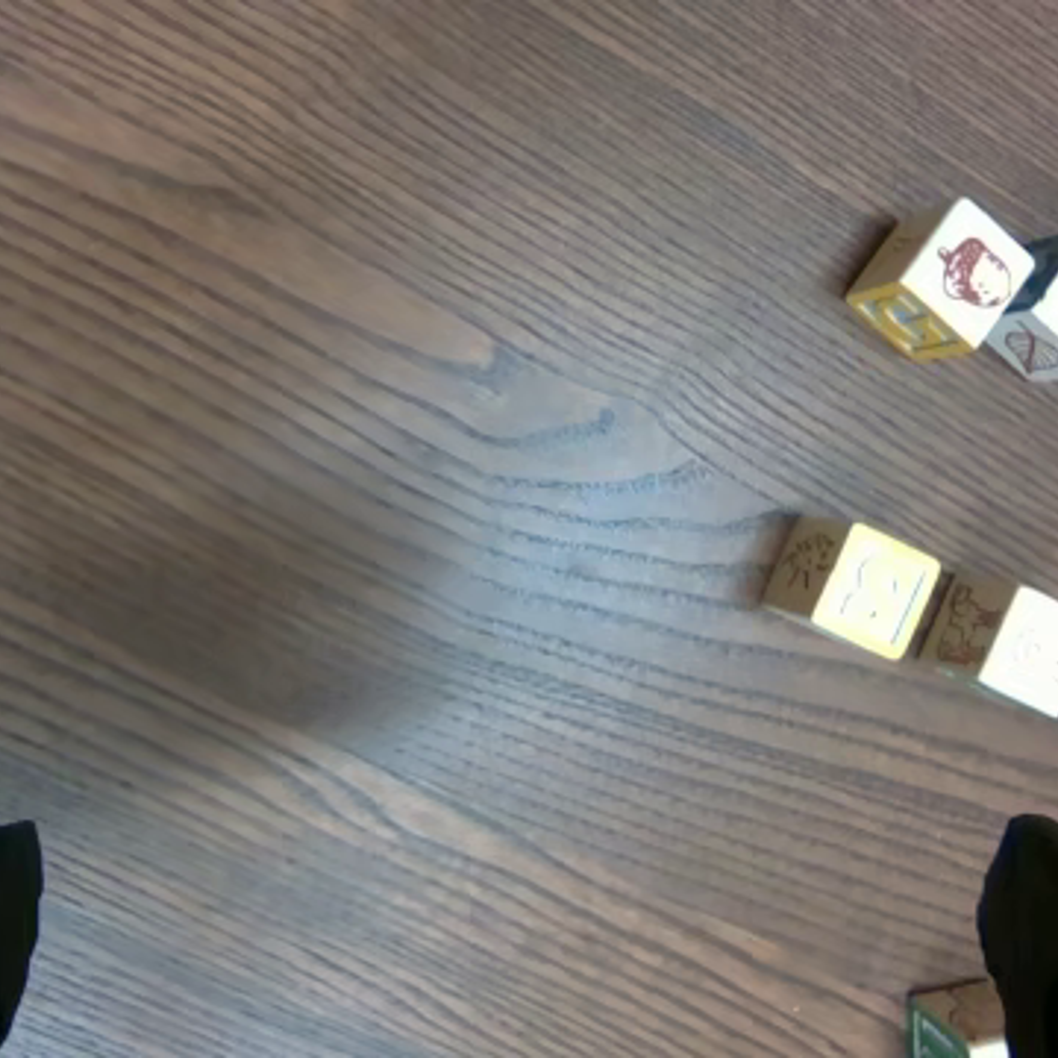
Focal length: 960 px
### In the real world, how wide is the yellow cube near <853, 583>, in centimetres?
4.0 cm

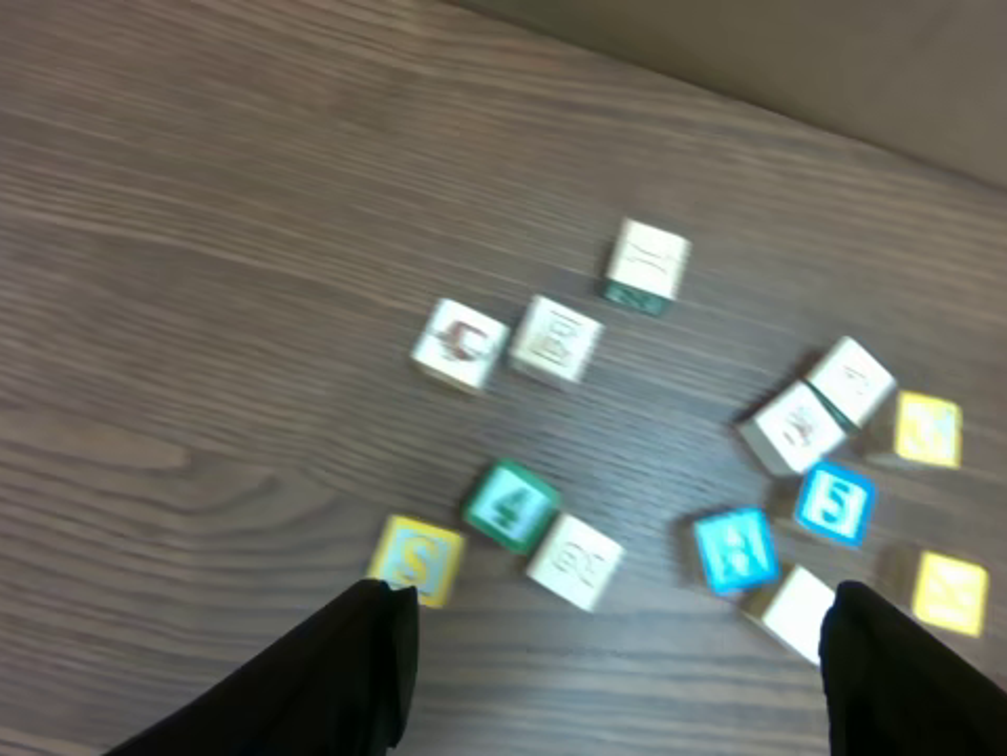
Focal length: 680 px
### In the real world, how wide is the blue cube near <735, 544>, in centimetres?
3.2 cm

